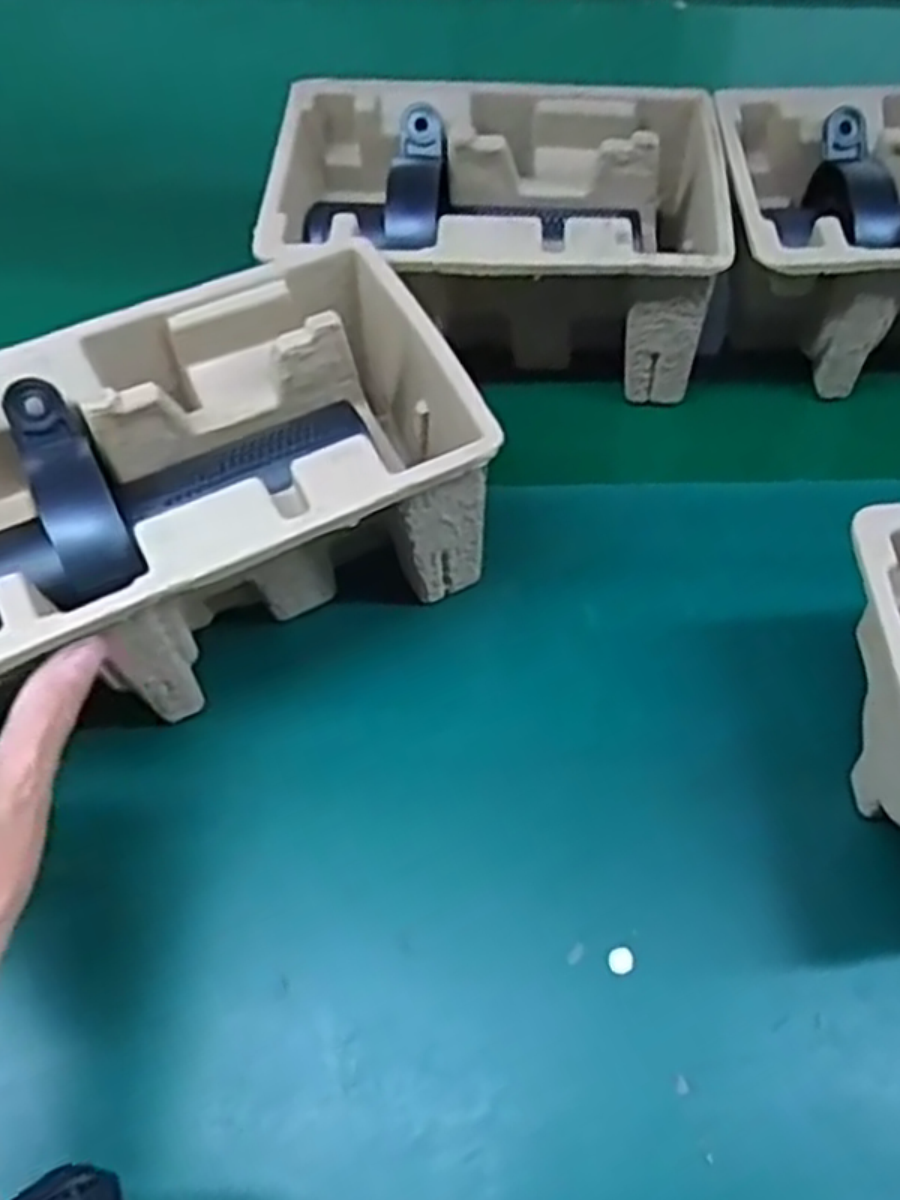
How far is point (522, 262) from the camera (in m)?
0.47
